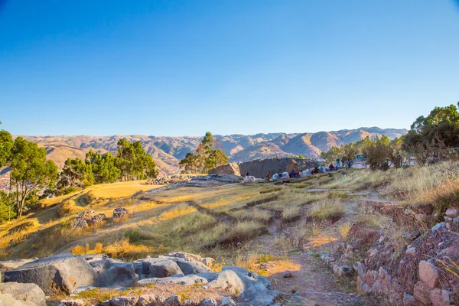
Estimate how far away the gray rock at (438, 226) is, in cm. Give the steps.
Endpoints: (430, 229), (445, 223)
Physical size ≈ 29.4 cm
Size in pixels = √((445 − 430)² + (229 − 223)²) = 16 px
Focal length ≈ 260 px
Distance from the camera = focal length × physical size / size in pixels = 260 × 29.4 / 16 = 477.8 cm
